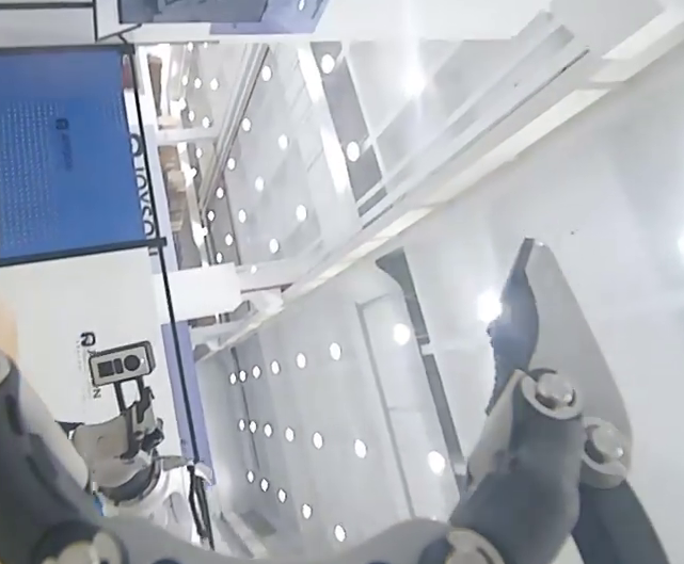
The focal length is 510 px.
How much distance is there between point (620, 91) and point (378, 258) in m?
3.176

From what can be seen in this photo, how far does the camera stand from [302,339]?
747.9 centimetres

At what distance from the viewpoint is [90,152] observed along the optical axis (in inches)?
124.85

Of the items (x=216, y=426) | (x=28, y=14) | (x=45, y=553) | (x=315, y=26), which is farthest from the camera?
(x=216, y=426)

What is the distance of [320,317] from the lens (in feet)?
23.734

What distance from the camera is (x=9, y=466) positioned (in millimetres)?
65

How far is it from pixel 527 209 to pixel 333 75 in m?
2.558

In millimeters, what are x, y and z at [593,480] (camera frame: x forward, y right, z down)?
(82, 37, 29)

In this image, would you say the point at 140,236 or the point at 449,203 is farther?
the point at 449,203

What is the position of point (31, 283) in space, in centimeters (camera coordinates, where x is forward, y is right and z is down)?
(284.6, -184.3, 2.0)

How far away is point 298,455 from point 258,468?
0.598m

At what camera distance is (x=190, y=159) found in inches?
238.42

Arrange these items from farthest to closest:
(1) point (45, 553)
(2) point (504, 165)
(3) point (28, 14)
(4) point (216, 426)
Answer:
1. (4) point (216, 426)
2. (2) point (504, 165)
3. (3) point (28, 14)
4. (1) point (45, 553)

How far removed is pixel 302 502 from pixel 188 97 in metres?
5.781

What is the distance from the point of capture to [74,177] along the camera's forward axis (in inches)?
121.50

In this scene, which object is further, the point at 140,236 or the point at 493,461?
the point at 140,236

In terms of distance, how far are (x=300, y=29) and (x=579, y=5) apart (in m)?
2.377

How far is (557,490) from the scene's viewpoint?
0.235 feet

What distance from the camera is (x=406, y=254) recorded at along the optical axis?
20.879ft

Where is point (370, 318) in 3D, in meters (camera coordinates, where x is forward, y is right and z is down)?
(6.687, 0.356, 0.452)

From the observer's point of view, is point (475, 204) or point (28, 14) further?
point (475, 204)

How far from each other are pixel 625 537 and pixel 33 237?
3.444 m

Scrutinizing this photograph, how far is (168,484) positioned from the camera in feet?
1.797
